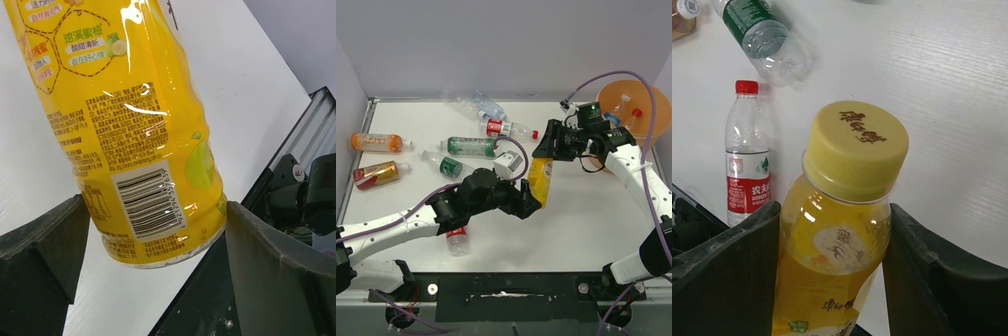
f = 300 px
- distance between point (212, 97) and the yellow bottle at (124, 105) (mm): 364
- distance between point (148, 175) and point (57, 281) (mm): 50
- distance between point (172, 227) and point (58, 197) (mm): 223
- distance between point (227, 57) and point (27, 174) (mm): 359
